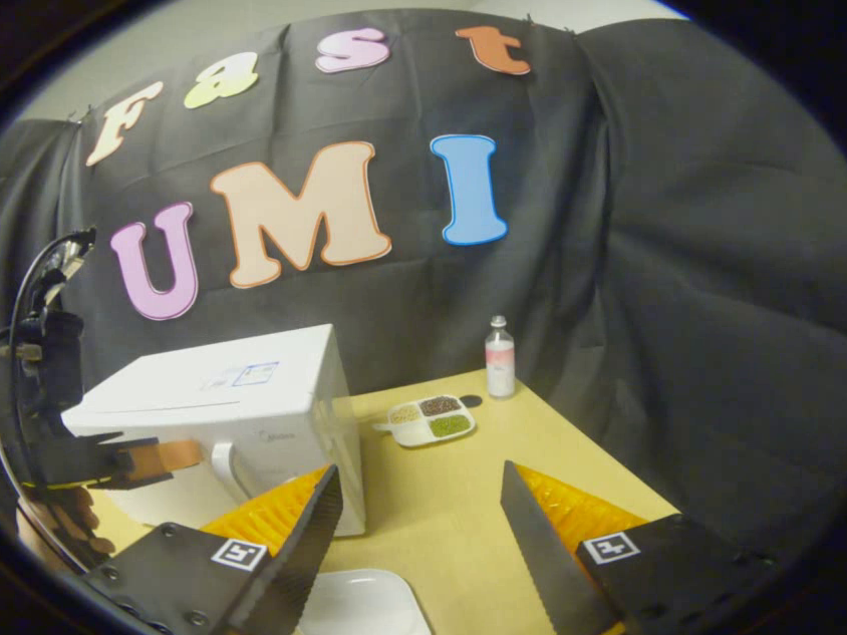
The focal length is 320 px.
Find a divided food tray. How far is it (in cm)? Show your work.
Position in the image: (429, 420)
Edge pixels: (386, 431), (469, 412)
Apparent size = √((469 - 386)² + (431 - 412)²) = 85 px
Real size ≈ 17.5 cm
Depth = focal length × real size / apparent size = 320 × 17.5 / 85 = 65.9 cm
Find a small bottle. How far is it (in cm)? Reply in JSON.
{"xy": [500, 356], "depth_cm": 66.0}
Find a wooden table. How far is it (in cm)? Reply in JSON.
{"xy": [468, 510], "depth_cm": 40.0}
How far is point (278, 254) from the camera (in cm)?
64.3
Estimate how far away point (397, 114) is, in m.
0.570
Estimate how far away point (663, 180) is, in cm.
53.2
